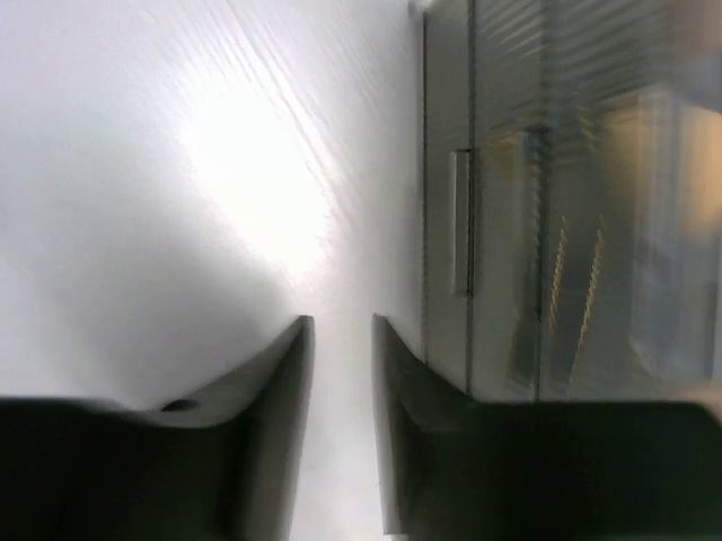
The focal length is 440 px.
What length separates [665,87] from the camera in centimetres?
11.5

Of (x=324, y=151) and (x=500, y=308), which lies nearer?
(x=500, y=308)

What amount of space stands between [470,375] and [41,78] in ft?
0.809

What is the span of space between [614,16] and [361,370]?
20.5cm

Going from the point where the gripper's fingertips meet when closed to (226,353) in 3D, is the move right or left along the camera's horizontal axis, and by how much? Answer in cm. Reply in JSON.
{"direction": "left", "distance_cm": 6.7}

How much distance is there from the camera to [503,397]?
0.193 meters

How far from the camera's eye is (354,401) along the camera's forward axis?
267mm

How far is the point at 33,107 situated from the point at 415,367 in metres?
0.217

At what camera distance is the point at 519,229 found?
0.579 ft

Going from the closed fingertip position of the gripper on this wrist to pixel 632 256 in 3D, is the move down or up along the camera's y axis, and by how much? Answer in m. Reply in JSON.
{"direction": "up", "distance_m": 0.023}

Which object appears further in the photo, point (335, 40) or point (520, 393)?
point (335, 40)

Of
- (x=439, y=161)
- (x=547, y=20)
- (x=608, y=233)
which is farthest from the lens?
(x=439, y=161)

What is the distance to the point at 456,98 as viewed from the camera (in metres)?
0.225

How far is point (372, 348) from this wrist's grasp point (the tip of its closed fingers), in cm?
12.1

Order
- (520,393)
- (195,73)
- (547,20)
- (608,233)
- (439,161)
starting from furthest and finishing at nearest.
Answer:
(439,161) → (195,73) → (520,393) → (547,20) → (608,233)

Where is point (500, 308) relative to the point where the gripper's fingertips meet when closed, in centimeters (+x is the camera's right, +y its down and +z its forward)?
(6.7, -0.3, 4.3)

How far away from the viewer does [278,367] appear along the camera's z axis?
0.098 metres

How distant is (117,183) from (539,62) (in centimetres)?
19.6

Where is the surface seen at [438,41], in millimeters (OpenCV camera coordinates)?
(42, -130, 242)

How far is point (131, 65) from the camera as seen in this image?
0.695 ft

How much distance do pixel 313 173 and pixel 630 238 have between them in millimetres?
165

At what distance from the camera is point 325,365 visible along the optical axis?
0.849ft

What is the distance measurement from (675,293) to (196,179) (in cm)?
20.9

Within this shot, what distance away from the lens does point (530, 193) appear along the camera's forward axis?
0.553 feet

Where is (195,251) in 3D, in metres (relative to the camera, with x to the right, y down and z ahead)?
(-0.086, -0.013, 0.230)

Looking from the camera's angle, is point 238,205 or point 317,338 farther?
point 317,338

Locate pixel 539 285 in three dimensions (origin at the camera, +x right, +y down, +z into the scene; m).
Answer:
(0.067, 0.003, 0.166)
